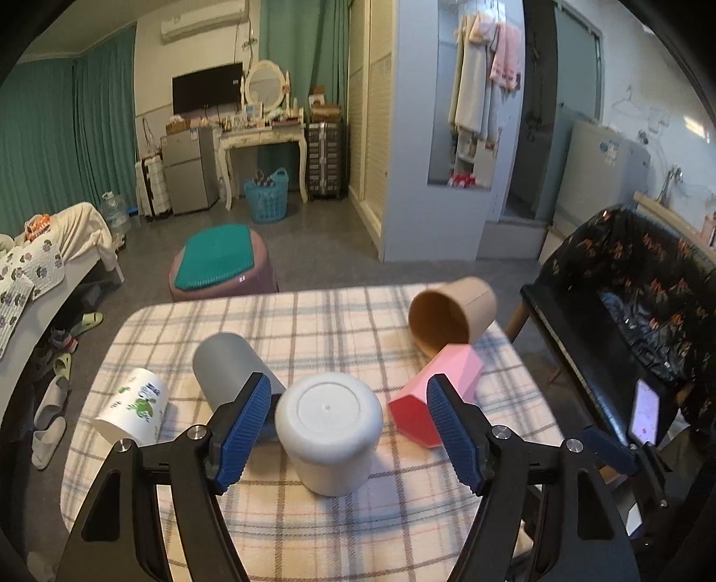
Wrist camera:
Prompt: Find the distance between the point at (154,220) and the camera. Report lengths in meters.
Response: About 2.20 meters.

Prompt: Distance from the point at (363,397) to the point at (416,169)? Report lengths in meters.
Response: About 1.28 meters.

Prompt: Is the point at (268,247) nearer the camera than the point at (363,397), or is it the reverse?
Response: The point at (363,397).

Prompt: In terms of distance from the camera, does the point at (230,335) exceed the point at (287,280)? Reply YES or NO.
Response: NO.

